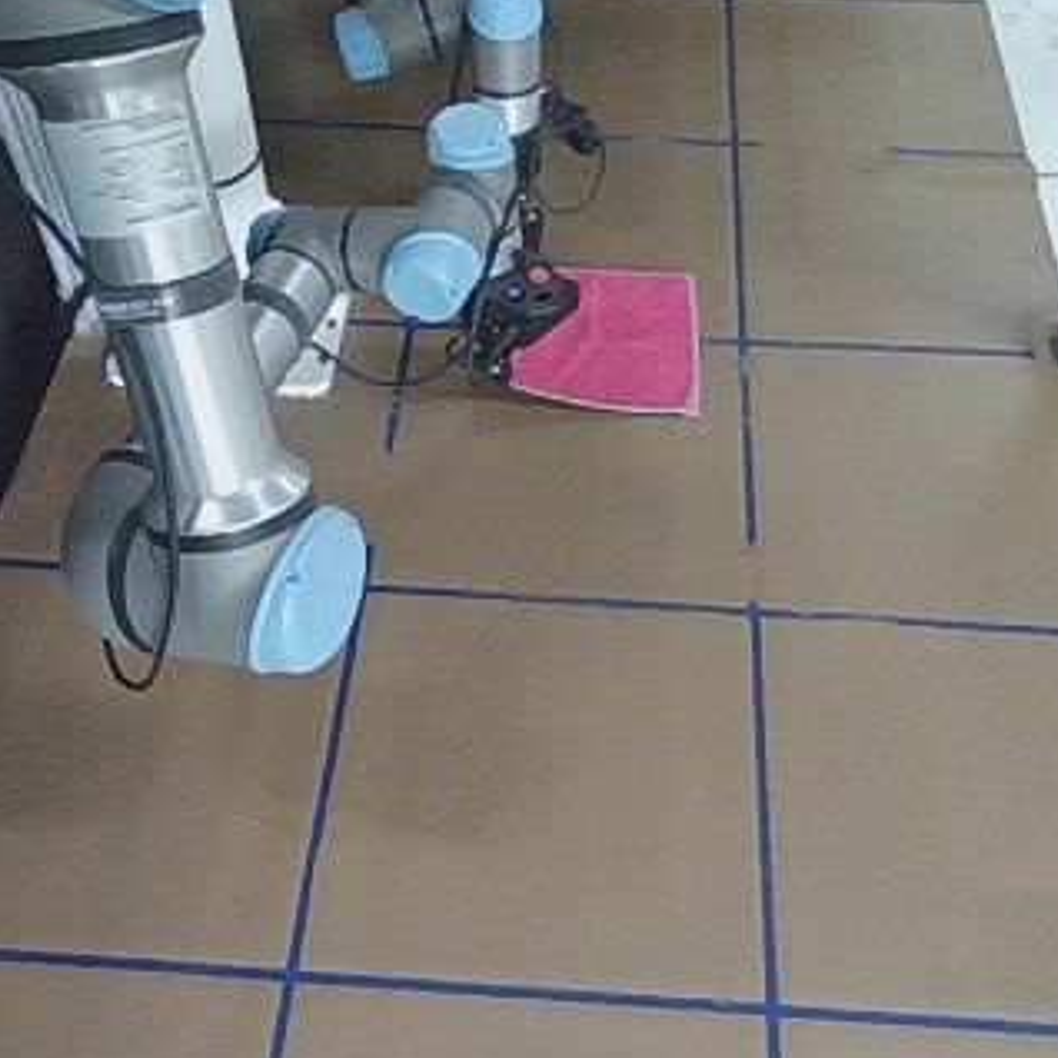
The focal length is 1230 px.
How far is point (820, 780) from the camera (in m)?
1.12
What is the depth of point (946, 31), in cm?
186.4
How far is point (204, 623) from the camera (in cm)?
82.5
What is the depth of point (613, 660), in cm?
120.0
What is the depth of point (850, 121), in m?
1.72
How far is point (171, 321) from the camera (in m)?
0.72
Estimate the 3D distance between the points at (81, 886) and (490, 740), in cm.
38.2
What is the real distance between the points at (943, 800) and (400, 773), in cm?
49.4
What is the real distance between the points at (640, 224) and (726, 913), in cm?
93.7
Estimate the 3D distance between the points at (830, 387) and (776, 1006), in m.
0.74
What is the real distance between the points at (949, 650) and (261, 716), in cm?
67.3
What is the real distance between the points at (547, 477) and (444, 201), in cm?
35.4
